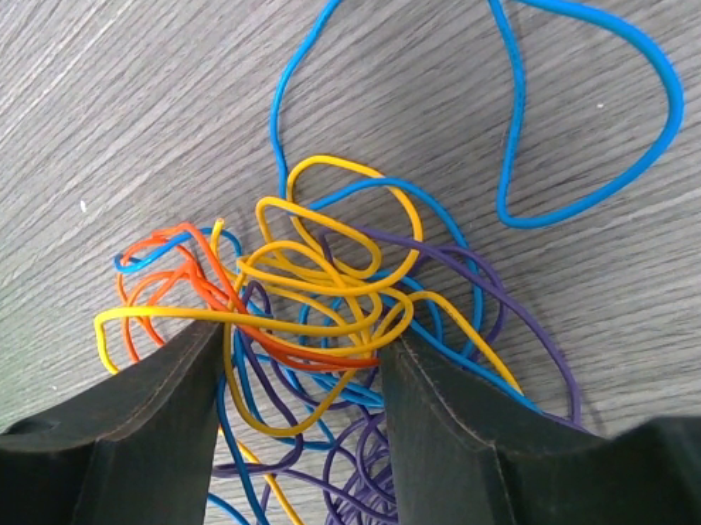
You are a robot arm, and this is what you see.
Query: distance camera the point at 104,111
Tell me briefly.
Result: Relative to the camera, the point at 104,111 sits at a depth of 175 millimeters.
Query: How far away does the point at 122,65 sit from the point where this was shot? Tell me briefly.
Result: The point at 122,65 has a depth from the camera of 166 millimeters.
Query: Give the depth of the point at 463,246 relative to the camera. Tell me briefly.
Result: The range from the camera to the point at 463,246 is 136 millimeters.
Query: Depth-wise, how much farther is the point at 27,409 than the point at 482,135? Tell me briefly.
Result: In this image, the point at 27,409 is behind the point at 482,135 by roughly 119 millimeters.
Query: what depth is the point at 575,17 at
Tell me briefly.
Result: From the lens, the point at 575,17 is about 113 millimeters away.
